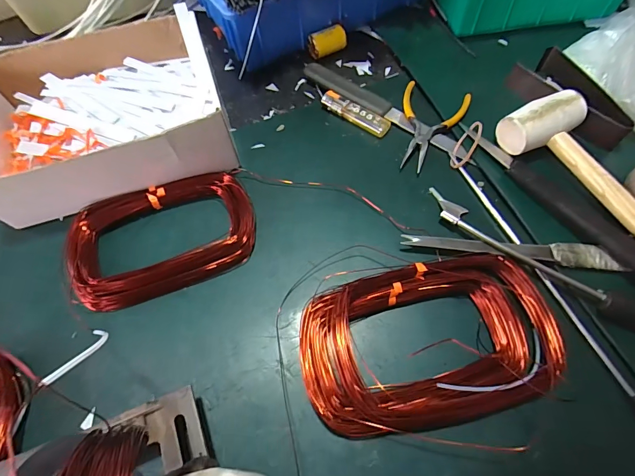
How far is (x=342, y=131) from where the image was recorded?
0.427 m

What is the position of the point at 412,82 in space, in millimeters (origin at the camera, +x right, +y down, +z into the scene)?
(113, -185, 441)

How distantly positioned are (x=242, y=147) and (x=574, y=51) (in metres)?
0.413

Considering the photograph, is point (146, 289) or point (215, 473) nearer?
point (215, 473)

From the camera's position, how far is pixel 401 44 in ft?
1.585

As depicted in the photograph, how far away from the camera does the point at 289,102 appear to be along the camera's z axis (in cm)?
45.9

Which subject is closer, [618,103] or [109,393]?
[109,393]

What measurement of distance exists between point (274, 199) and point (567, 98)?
31.0 centimetres

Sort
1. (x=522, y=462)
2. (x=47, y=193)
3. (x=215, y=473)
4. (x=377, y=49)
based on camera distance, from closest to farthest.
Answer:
(x=215, y=473)
(x=522, y=462)
(x=47, y=193)
(x=377, y=49)

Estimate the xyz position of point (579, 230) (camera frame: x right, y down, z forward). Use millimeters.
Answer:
(241, -7, 341)

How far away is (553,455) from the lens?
271 millimetres

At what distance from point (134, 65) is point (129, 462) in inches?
17.08

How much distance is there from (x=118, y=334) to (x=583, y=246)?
1.391 feet

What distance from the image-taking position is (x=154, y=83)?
16.65 inches

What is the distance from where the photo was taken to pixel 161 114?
0.401 meters

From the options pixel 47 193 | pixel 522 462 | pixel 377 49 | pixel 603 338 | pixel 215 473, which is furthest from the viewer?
pixel 377 49

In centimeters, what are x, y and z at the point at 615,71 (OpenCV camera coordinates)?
(32.1, -17.9, 40.0)

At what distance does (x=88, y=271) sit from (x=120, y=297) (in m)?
0.042

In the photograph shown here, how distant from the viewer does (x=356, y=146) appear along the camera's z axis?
1.369 feet

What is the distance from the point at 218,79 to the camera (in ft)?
1.565

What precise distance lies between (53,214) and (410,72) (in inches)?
17.11

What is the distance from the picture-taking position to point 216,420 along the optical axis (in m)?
0.294

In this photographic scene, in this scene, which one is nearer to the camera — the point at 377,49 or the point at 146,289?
the point at 146,289
